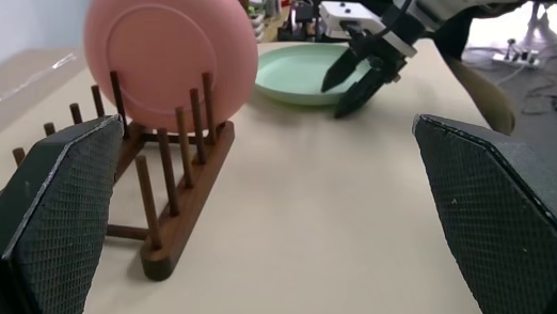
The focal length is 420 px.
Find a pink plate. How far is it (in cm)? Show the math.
Position in the image: (163, 26)
Endpoints: (84, 45), (255, 45)
Apparent span = 255 - 84 = 171 px
Real span ~ 17.1 cm
Distance = focal length * real span / apparent span = 420 * 17.1 / 171 = 42.0 cm
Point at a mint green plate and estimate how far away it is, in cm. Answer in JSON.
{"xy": [291, 72], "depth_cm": 62.6}
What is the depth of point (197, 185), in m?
0.363
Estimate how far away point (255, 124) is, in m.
0.494
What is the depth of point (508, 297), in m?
0.069
